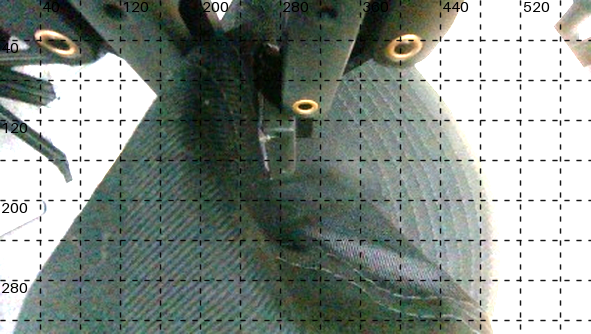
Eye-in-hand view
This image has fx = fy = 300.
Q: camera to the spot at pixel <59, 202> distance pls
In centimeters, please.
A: about 125 centimeters
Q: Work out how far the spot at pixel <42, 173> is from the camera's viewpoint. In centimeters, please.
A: about 128 centimeters
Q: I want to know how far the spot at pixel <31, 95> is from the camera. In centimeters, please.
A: about 127 centimeters
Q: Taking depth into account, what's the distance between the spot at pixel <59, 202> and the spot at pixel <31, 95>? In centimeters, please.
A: about 47 centimeters
